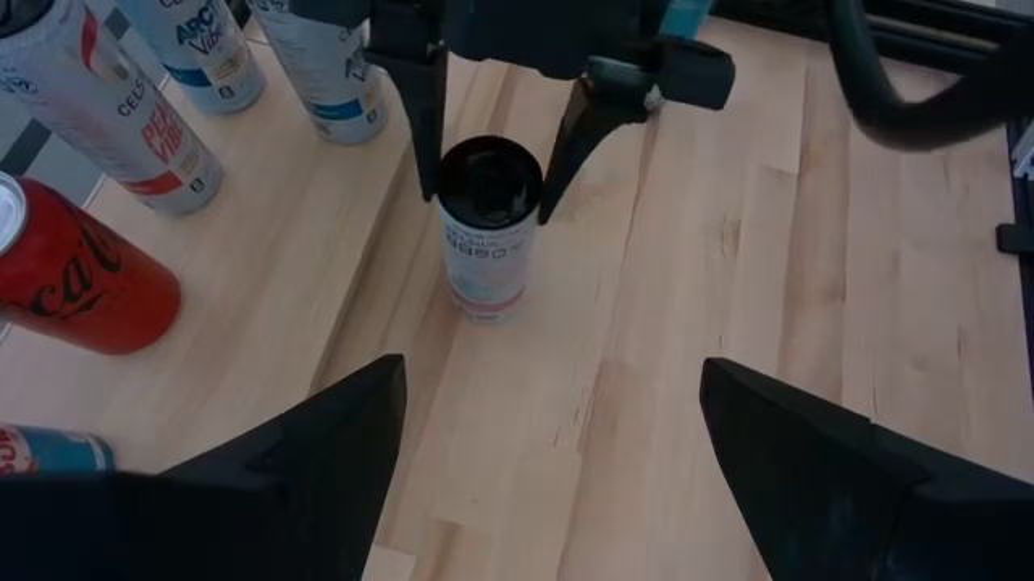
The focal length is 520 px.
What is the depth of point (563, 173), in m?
0.253
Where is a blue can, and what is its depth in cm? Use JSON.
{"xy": [37, 451], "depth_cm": 25.7}
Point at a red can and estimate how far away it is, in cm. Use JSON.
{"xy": [88, 291], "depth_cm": 26.3}
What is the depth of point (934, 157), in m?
0.478
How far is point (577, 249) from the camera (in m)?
0.425
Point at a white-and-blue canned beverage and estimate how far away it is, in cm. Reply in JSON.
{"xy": [188, 29], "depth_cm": 32.3}
